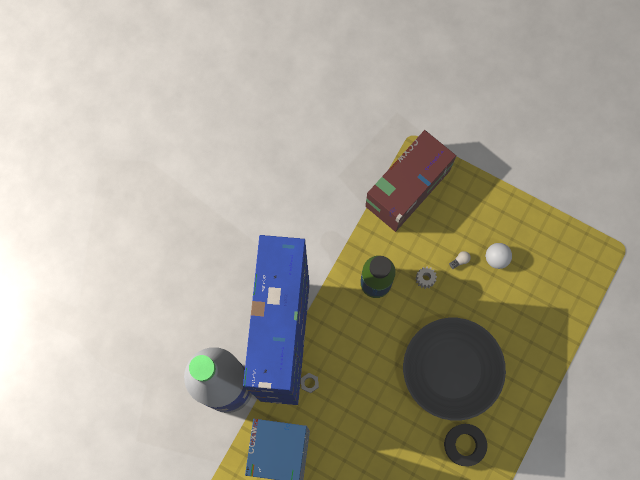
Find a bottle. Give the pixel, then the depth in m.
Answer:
[377,276], 1.296 m

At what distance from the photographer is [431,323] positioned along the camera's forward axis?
4.524 feet

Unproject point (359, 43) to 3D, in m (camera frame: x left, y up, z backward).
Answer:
(-0.065, 0.323, -1.513)

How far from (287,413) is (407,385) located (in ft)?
0.603

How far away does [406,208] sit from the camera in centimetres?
136.4

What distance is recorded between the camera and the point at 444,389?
1.375 metres

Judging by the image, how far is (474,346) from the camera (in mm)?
1387

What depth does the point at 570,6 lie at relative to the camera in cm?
152.5

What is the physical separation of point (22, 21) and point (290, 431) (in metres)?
0.843

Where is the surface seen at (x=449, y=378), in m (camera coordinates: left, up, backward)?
(-0.194, -0.208, -1.379)

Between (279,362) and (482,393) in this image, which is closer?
(279,362)

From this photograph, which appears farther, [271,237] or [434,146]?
[434,146]

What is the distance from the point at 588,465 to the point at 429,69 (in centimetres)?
66.4

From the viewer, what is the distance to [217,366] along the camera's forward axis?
3.714 ft

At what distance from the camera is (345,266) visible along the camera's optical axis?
142.4 centimetres

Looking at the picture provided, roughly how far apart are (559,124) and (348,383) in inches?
21.10

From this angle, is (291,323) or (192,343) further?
(192,343)

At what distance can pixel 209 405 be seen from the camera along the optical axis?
1.193 meters
